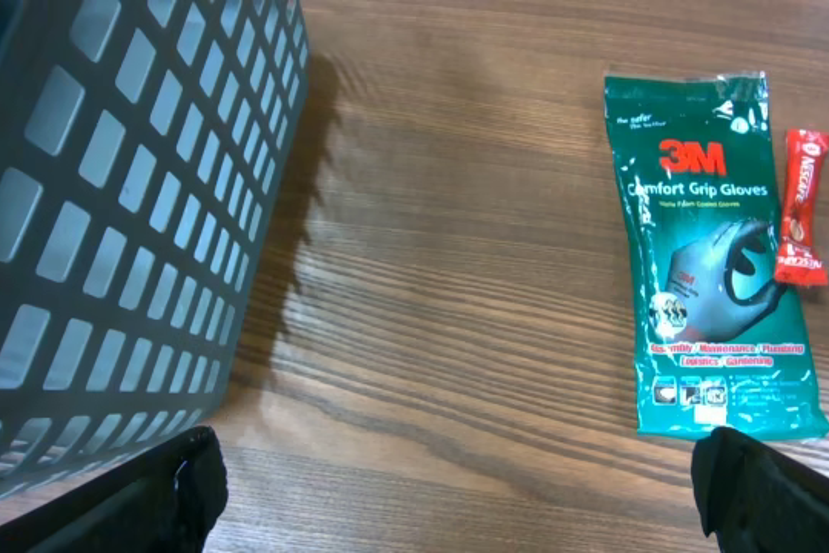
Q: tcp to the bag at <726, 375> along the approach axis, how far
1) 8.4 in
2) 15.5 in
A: 1
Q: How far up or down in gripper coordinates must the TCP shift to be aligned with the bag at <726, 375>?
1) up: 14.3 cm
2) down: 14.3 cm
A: 2
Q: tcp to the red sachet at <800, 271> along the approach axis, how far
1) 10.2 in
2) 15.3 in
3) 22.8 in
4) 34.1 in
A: 1
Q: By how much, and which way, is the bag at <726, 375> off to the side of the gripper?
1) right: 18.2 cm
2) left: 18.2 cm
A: 1
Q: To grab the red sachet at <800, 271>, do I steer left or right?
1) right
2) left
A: 1
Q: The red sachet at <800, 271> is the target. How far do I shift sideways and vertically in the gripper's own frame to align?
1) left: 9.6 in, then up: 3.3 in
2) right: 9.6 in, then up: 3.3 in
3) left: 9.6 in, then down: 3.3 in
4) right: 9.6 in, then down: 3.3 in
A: 4
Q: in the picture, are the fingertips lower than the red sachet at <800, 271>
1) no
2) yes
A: 2
